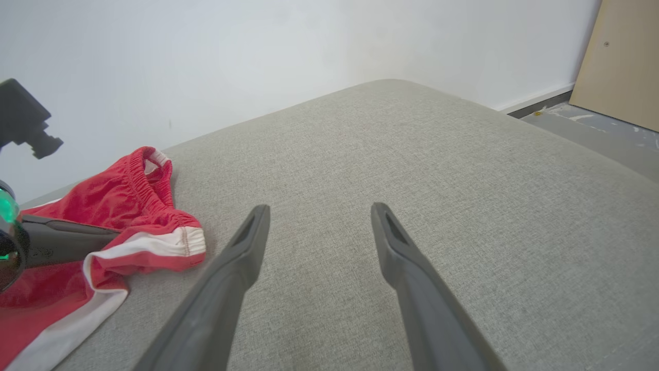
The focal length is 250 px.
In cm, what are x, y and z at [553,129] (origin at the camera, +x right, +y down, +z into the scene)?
(68.8, -23.2, 75.3)

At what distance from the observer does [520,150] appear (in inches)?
9.17

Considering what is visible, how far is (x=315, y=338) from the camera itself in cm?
14.8

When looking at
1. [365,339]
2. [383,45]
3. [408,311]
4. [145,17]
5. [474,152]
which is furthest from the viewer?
[383,45]

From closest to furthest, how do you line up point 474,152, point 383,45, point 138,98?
point 474,152 → point 138,98 → point 383,45

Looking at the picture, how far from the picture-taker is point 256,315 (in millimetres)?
164

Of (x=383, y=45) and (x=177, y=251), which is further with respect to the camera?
(x=383, y=45)

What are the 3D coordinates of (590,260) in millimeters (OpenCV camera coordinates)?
(163, 35, 150)

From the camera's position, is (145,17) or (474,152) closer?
(474,152)

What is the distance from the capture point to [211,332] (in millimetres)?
61

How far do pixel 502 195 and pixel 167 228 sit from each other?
0.262 metres

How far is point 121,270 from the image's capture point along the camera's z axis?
0.189 m

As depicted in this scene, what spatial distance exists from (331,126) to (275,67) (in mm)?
329

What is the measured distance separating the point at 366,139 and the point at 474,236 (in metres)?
0.160

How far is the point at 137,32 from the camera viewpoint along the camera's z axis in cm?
45.8

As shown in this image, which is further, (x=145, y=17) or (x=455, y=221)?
(x=145, y=17)

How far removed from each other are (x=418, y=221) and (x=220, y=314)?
0.523 ft

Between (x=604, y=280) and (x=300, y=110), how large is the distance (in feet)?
1.317

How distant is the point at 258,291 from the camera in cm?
17.4

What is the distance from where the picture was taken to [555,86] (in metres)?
0.810

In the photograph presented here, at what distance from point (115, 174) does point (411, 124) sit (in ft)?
1.085

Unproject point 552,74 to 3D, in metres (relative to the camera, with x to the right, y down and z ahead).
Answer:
(0.717, -0.422, 0.781)

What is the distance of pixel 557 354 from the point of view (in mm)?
121
